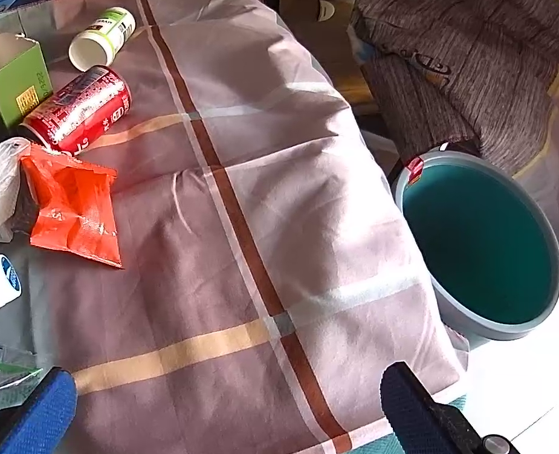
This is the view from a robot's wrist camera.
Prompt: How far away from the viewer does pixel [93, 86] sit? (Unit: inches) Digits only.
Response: 10.5

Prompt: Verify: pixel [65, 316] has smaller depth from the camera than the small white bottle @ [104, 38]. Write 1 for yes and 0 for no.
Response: 1

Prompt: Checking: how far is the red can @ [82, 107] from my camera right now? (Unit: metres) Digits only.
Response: 0.259

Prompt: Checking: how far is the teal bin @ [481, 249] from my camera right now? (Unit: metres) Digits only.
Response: 0.486

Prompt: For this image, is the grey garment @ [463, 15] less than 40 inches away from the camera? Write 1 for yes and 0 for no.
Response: 1

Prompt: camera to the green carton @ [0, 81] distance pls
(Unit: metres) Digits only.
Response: 0.222

